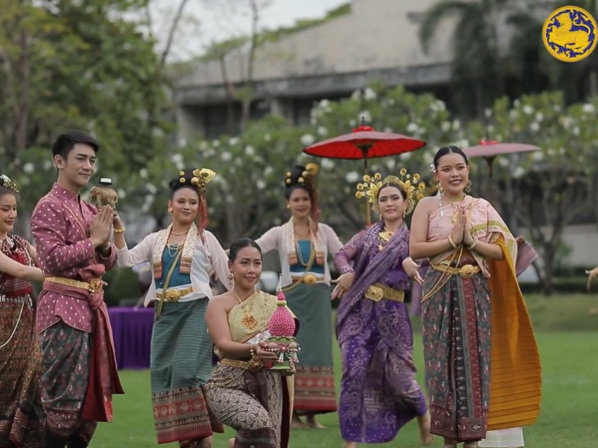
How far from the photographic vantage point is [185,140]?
118 feet

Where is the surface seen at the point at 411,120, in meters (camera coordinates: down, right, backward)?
(-2.23, 2.42, -25.86)

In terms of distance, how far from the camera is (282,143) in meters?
26.5

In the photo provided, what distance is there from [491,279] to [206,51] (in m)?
30.4

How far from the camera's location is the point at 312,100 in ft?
126

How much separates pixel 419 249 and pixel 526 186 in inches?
960

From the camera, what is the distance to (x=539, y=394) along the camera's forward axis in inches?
300

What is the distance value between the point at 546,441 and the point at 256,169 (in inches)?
716

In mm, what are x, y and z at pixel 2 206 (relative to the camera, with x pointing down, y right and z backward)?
(-109, -1889, -7711)

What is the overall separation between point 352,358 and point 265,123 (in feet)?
63.1

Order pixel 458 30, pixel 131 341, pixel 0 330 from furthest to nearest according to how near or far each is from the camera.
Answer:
pixel 458 30
pixel 131 341
pixel 0 330

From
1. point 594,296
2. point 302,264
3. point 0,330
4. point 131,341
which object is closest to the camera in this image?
point 0,330

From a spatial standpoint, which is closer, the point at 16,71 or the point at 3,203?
the point at 3,203

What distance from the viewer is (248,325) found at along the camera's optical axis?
6820 mm

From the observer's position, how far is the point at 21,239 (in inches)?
313

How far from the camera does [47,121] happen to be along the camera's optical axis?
2643cm

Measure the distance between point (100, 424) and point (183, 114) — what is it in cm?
3029

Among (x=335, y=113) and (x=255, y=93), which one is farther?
(x=255, y=93)

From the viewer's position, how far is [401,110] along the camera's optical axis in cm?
2613

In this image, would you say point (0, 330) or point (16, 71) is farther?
point (16, 71)

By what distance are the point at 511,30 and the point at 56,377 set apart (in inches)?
1141

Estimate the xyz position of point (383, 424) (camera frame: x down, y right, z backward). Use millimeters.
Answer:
(1470, 620, -8813)

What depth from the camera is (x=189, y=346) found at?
315 inches
